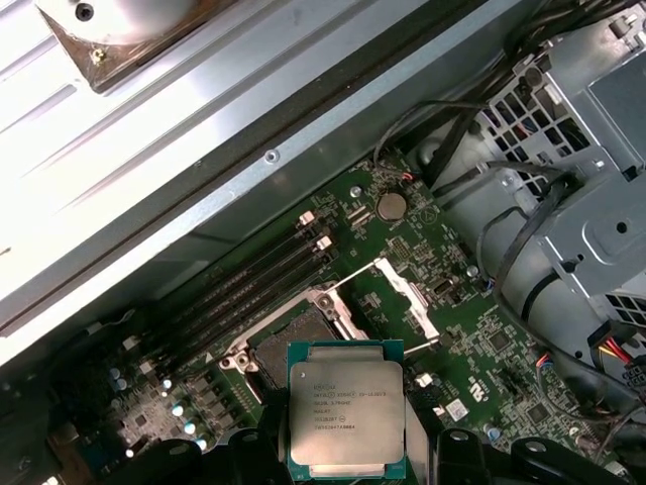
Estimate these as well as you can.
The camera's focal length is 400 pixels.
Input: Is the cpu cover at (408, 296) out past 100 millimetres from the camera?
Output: Yes
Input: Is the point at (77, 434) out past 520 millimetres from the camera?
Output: No
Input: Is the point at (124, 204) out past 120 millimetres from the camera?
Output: Yes
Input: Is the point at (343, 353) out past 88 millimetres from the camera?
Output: Yes
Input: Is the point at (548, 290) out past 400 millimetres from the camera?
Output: No
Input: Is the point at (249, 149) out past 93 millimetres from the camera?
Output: Yes
